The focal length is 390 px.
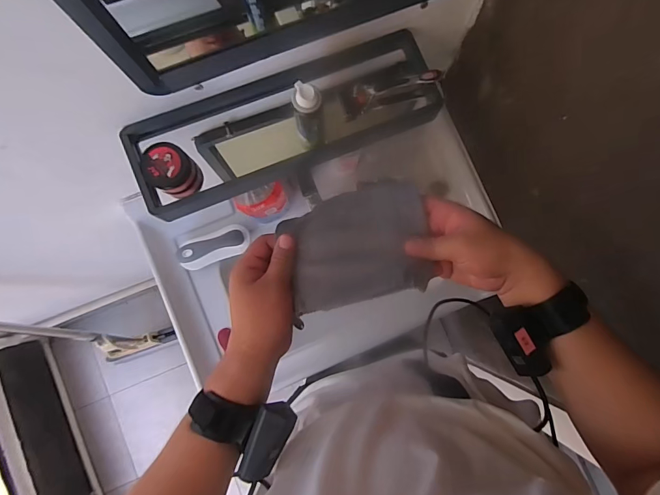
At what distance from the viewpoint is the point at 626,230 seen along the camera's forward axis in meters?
0.43

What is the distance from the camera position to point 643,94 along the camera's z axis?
351mm

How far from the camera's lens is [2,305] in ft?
3.51

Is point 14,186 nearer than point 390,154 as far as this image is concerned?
No

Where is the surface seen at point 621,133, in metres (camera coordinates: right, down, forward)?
(0.308, -0.120, 0.390)

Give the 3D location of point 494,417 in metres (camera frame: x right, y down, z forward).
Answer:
(0.171, 0.176, 0.393)

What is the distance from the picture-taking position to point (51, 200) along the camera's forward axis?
113.2cm

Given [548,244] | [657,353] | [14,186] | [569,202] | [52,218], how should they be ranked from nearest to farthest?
[657,353]
[569,202]
[548,244]
[14,186]
[52,218]

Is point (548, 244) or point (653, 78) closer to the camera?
point (653, 78)

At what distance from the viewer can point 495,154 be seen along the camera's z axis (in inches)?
26.35

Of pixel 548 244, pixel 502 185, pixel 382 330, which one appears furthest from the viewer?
pixel 382 330

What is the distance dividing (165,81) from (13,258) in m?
0.91

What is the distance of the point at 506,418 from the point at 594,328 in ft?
0.42

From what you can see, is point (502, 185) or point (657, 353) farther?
point (502, 185)

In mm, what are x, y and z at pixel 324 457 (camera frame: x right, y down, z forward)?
(-4, 183, 345)

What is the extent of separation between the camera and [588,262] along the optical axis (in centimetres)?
52.2

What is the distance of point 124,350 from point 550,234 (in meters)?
1.32

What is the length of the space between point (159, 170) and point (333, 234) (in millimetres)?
232

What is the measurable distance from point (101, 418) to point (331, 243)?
1543 millimetres

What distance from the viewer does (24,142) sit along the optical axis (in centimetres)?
103.0

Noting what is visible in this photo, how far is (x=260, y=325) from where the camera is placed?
39.3cm

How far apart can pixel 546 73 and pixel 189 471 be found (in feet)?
1.94

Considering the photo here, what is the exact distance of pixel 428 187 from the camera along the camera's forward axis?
799 millimetres
